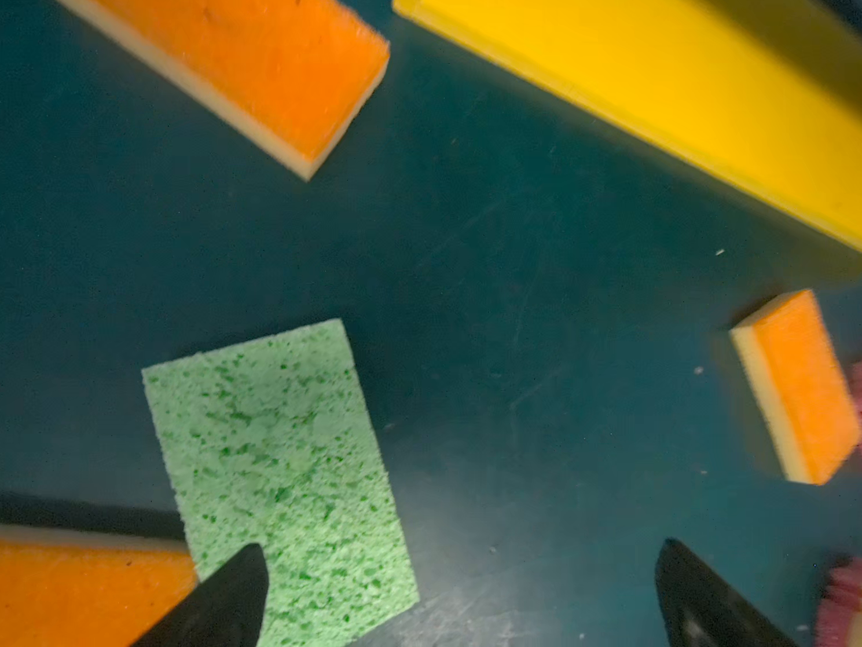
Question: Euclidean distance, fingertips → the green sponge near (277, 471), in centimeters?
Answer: 8.5 cm

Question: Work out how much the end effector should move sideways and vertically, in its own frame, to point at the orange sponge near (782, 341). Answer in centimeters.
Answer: 22.6 cm to the right; 3.4 cm down

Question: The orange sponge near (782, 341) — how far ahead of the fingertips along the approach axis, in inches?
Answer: 6.9 in

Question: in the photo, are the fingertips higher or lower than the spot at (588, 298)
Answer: lower

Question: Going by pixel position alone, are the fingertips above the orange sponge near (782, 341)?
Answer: no

